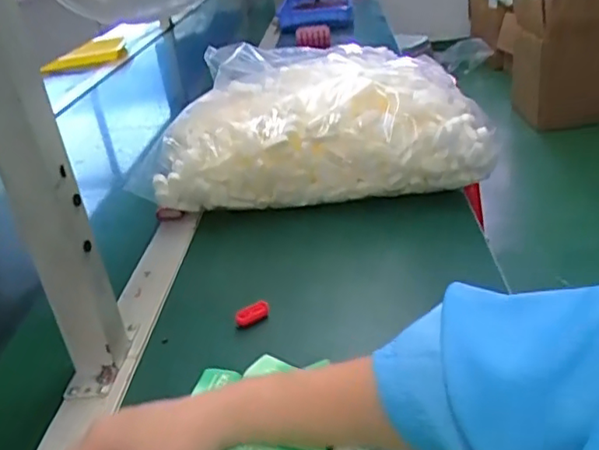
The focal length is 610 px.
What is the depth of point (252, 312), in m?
0.580
